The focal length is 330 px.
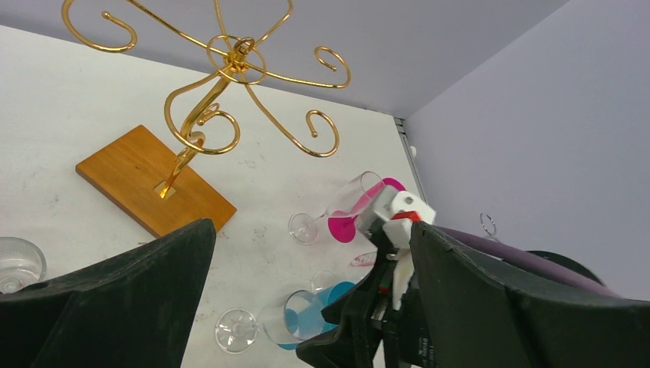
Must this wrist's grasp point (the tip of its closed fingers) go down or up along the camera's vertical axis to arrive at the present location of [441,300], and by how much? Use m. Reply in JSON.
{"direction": "down", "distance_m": 0.020}

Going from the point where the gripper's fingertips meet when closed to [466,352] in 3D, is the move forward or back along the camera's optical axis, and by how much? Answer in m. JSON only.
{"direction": "back", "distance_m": 0.059}

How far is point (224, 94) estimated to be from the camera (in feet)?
2.269

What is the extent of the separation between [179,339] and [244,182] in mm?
534

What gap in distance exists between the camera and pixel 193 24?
0.596 m

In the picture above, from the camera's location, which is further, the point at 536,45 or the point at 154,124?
the point at 536,45

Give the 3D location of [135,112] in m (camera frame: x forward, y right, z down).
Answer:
(0.566, -0.323, -0.131)

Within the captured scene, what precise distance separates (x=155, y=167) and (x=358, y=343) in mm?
439

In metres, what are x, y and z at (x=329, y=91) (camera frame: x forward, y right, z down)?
(0.860, 0.016, -0.250)

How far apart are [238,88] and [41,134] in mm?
360

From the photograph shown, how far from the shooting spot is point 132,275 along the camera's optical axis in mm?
86

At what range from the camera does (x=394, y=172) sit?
0.923 metres

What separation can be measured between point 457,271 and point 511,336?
0.028m

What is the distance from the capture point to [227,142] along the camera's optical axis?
64.8 centimetres

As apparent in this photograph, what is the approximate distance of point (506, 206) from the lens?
836mm

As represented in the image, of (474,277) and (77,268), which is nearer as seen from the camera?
(474,277)

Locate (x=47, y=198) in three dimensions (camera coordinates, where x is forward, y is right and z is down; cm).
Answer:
(44.7, -37.7, 1.5)

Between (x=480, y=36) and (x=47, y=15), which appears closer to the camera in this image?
(x=47, y=15)

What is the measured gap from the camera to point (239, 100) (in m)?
0.711

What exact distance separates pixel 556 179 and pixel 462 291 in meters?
0.826

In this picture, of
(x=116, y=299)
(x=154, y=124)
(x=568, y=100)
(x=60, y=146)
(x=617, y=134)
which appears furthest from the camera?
(x=568, y=100)

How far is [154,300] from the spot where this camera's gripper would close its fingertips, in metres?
0.071

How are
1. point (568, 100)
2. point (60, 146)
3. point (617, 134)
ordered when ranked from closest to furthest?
point (60, 146)
point (617, 134)
point (568, 100)

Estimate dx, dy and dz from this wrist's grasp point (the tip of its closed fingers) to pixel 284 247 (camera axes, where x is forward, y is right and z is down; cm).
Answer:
(48.0, -6.8, 9.5)

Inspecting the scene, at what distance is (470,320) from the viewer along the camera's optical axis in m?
0.088

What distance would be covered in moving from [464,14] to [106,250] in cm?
80.9

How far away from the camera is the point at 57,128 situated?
0.488 metres
